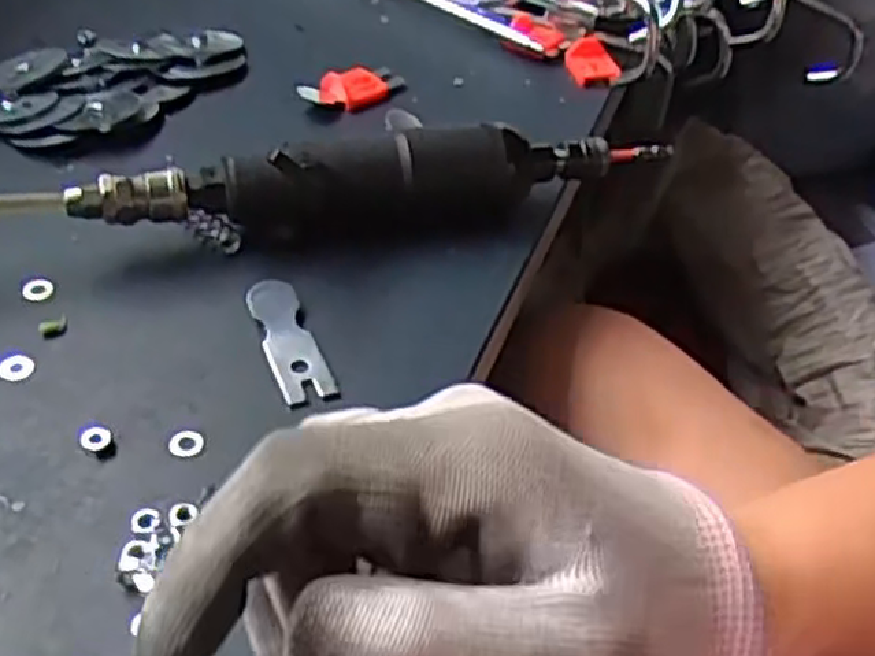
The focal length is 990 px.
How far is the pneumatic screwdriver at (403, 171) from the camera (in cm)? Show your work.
Edge pixels: (64, 204), (669, 156)
Real size across the view ≈ 27.5 cm
Size in pixels = √((669 − 64)² + (204 − 156)²) = 607 px
Depth = focal length × real size ÷ size in pixels = 990 × 27.5 ÷ 607 = 44.9 cm
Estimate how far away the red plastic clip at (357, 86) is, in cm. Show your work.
Edge pixels: (300, 98), (404, 81)
Real size across the view ≈ 5.7 cm
Size in pixels = √((404 − 300)² + (98 − 81)²) = 105 px
Depth = focal length × real size ÷ size in pixels = 990 × 5.7 ÷ 105 = 53.7 cm
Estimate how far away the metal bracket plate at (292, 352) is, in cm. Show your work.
Edge pixels: (264, 280), (319, 400)
Real size across the view ≈ 5.3 cm
Size in pixels = √((319 − 264)² + (400 − 280)²) = 132 px
Depth = focal length × real size ÷ size in pixels = 990 × 5.3 ÷ 132 = 39.8 cm
